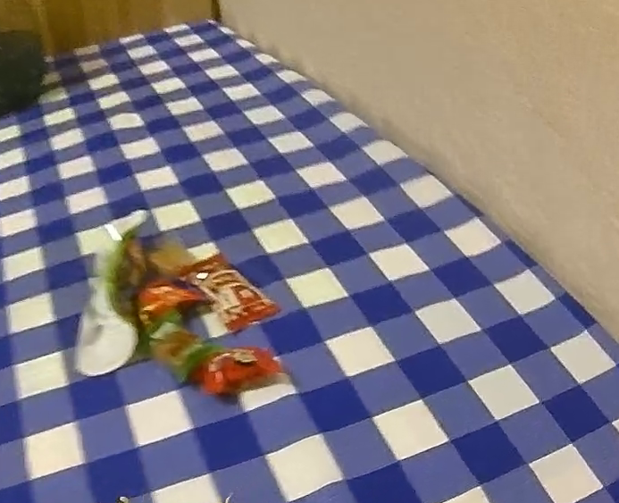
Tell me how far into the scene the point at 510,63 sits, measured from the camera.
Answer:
about 37 cm
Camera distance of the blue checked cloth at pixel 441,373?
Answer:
about 33 cm
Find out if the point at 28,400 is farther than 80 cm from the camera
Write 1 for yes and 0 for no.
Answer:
0
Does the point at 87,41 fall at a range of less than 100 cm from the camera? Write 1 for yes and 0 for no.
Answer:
1
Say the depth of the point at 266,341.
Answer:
about 35 cm
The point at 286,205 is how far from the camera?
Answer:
about 46 cm
